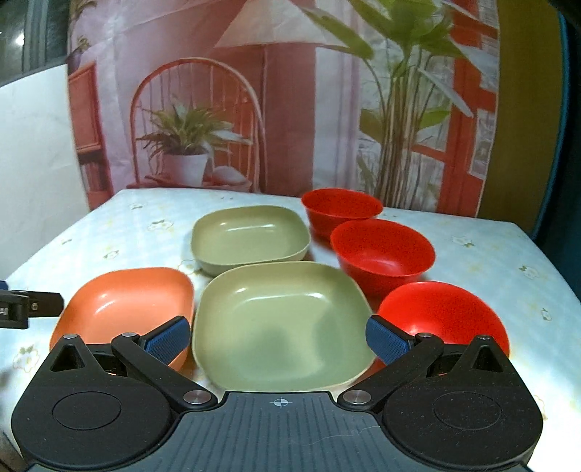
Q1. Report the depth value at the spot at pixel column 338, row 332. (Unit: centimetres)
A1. 23.7

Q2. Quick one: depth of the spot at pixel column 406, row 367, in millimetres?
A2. 67

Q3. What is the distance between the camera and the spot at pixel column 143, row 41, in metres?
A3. 0.487

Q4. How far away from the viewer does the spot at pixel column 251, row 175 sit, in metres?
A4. 0.637

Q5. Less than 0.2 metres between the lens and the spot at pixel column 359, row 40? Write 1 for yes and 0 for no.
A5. 0

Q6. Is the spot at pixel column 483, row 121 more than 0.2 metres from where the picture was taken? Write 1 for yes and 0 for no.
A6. 1

